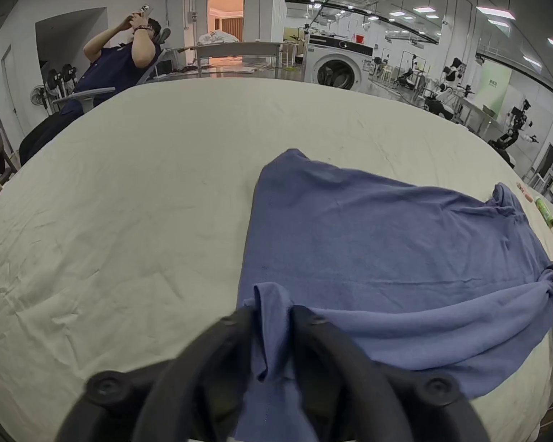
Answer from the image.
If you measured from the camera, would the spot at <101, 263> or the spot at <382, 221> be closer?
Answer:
The spot at <101, 263>
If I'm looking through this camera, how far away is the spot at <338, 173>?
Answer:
9.7 inches
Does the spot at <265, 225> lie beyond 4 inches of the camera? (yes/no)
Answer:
Yes
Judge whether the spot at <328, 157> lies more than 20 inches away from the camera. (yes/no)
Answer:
No
